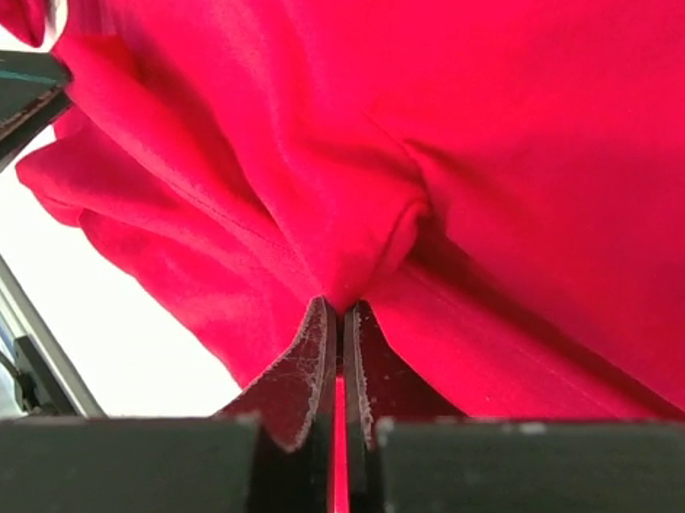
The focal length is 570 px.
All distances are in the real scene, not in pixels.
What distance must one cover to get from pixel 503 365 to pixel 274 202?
0.249 feet

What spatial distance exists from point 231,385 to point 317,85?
0.154m

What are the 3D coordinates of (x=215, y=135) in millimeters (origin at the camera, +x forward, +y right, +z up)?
(192, -43, 41)

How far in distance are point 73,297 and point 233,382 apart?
187 mm

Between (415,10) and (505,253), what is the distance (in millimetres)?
60

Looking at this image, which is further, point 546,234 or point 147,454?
point 546,234

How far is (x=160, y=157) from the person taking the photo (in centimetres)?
19.4

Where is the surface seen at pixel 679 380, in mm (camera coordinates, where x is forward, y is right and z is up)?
(112, 67, -25)

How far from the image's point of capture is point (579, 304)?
122mm

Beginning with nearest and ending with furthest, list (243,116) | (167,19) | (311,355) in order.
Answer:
(311,355)
(243,116)
(167,19)

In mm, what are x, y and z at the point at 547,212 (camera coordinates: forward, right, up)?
(121, 44, 9)

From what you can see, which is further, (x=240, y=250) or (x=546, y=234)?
(x=240, y=250)

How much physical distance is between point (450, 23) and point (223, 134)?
0.300 ft

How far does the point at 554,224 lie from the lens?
0.121 metres

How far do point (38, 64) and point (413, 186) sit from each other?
15.4 cm

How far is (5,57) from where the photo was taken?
201mm

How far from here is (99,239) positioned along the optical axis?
287 millimetres

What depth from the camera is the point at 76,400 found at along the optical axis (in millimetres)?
429

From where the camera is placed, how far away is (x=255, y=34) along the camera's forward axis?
167 mm

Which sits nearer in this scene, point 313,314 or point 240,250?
point 313,314

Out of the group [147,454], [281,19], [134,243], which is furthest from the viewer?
[134,243]

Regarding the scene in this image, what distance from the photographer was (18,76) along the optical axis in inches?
7.96

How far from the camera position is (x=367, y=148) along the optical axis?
14.5 centimetres
